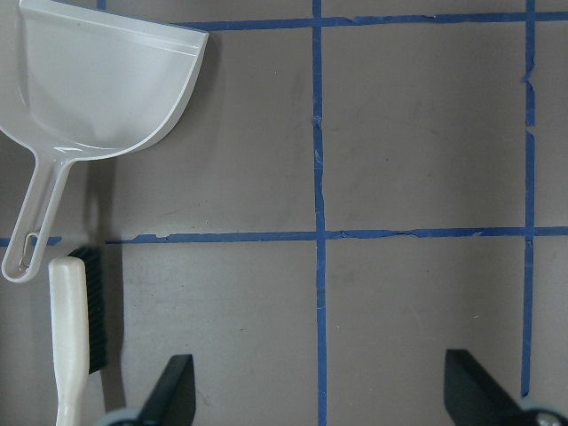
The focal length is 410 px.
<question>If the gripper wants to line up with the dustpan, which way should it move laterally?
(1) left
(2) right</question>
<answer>1</answer>
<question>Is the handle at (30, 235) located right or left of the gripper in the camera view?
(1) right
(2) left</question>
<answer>2</answer>
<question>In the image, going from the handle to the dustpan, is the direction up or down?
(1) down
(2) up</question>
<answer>2</answer>
